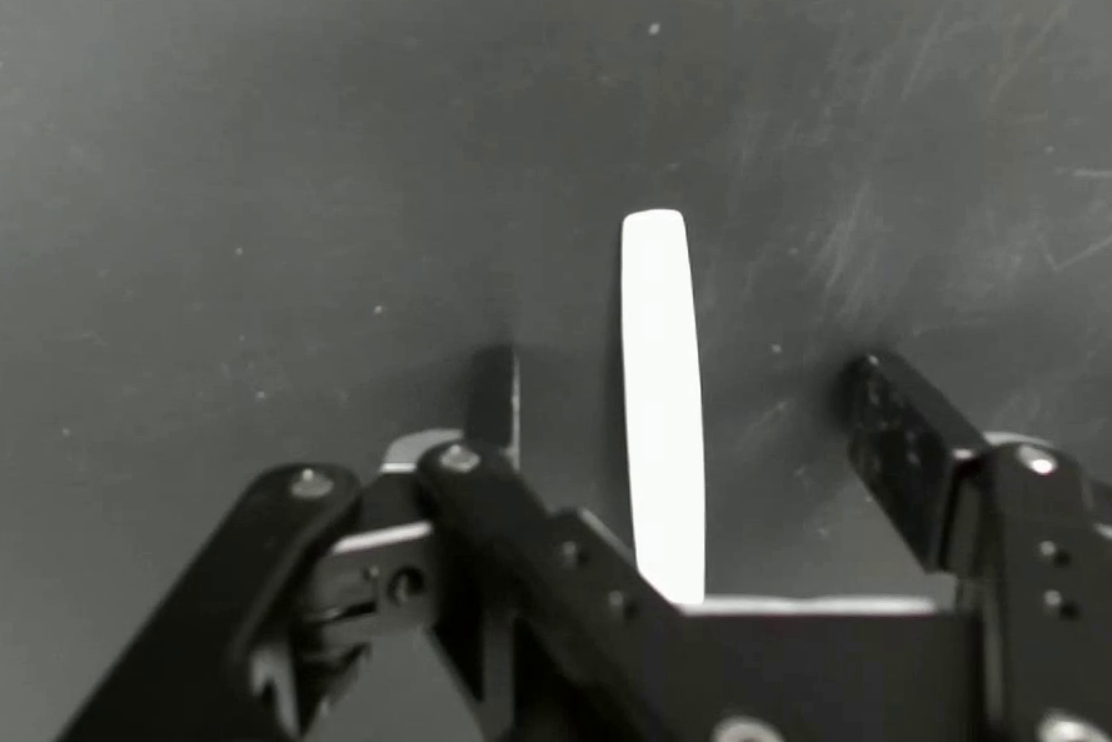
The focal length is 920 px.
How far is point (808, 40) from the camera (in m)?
0.143
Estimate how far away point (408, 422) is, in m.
0.169
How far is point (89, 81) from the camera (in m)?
0.143
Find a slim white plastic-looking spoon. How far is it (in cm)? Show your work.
Position in the image: (658, 299)
Edges: (626, 409), (701, 405)
Size in the image = √((701 - 626)² + (409 - 405)²) = 75 px
Physical size ≈ 1.4 cm
Distance from the camera = focal length · physical size / size in the image = 920 · 1.4 / 75 = 17.2 cm
